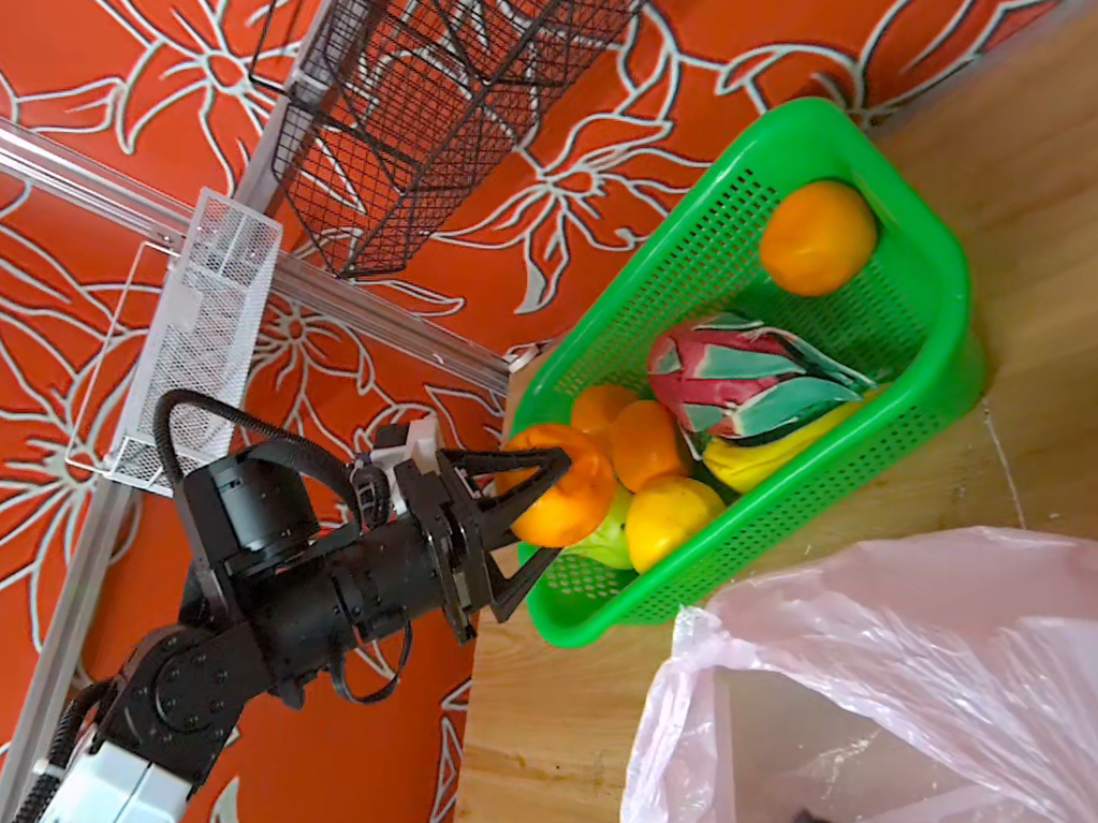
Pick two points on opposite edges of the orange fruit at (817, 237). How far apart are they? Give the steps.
Real span ≈ 7.1 cm
Edges: (781, 202), (854, 274)
Span in pixels = √((854 - 781)² + (274 - 202)²) = 103 px
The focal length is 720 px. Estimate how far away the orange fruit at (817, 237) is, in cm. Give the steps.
Depth = focal length × real span / span in pixels = 720 × 7.1 / 103 = 49.6 cm
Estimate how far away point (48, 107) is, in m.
0.710
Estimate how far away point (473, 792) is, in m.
0.748
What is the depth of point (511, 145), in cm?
65.6
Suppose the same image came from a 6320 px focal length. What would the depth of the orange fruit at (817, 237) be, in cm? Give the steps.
Depth = focal length × real span / span in pixels = 6320 × 7.1 / 103 = 435.7 cm
